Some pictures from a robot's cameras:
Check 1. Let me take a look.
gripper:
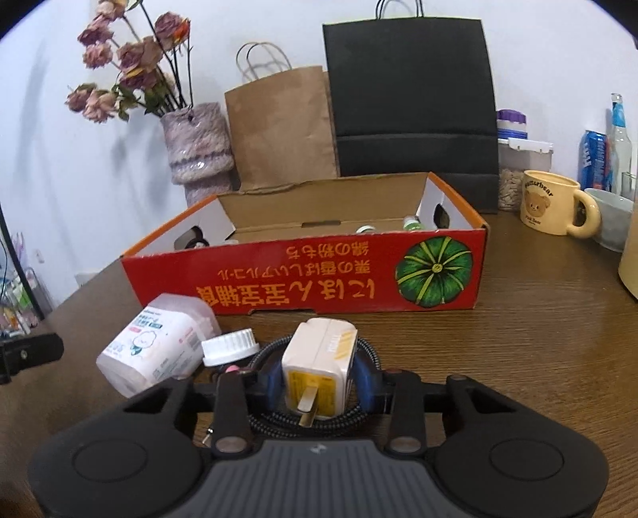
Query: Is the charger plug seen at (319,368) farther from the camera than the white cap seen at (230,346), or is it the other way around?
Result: The white cap
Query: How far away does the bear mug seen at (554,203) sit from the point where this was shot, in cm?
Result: About 30.9 centimeters
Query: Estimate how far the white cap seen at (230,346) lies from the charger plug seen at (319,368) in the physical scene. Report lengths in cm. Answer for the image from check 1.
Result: About 8.6 centimeters
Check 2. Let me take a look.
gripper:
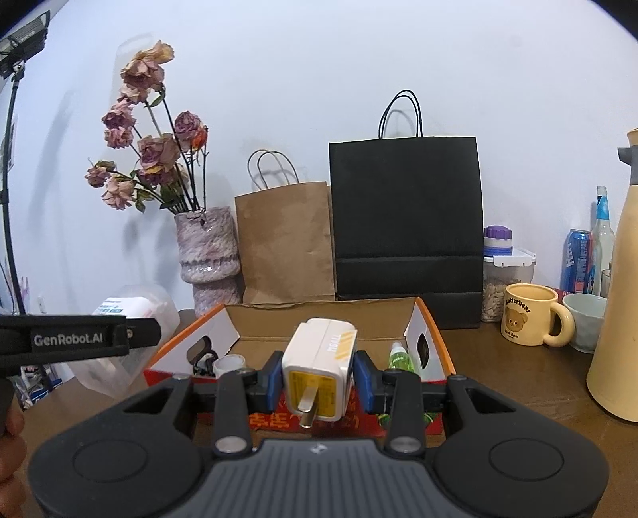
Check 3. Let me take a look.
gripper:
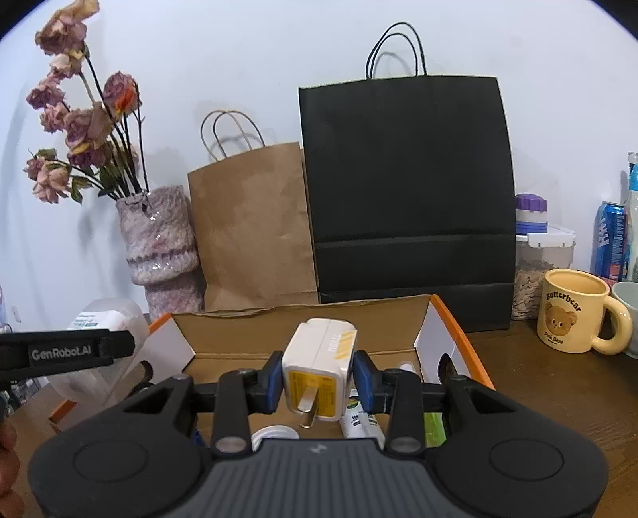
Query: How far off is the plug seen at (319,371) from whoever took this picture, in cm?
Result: About 12.4 centimeters
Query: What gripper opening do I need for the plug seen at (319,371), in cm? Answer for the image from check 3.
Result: About 3.0 centimeters
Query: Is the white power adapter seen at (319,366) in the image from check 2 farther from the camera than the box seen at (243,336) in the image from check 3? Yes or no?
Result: No
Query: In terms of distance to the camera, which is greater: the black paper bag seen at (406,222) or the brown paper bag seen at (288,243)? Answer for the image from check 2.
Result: The brown paper bag
